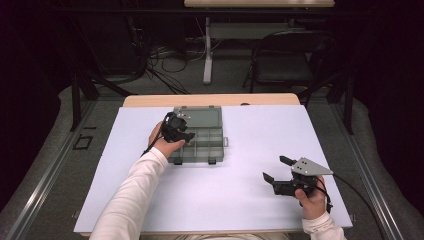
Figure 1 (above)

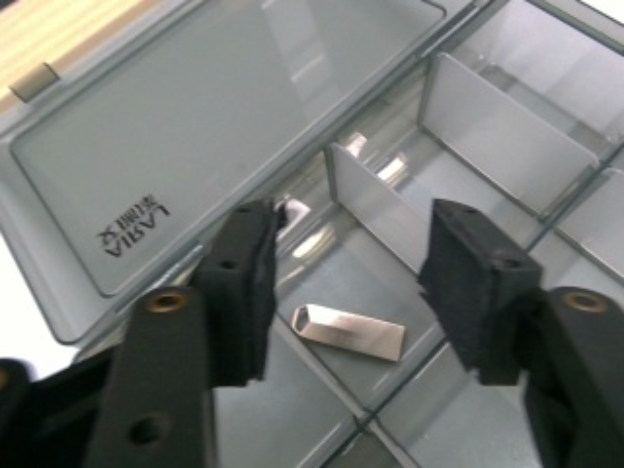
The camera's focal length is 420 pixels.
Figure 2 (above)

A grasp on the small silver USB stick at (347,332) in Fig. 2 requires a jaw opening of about 1.2 centimeters.
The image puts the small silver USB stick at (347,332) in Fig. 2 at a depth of 14.4 centimeters.
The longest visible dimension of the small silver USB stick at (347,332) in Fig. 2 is 3.9 centimeters.
